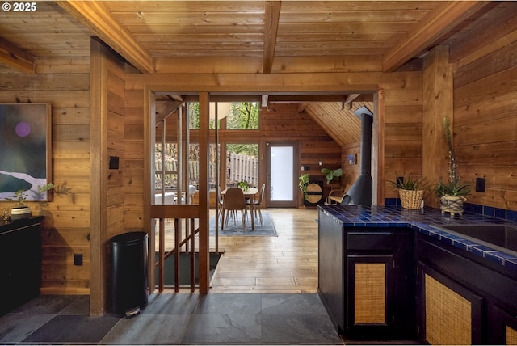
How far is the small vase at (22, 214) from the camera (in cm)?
216.4
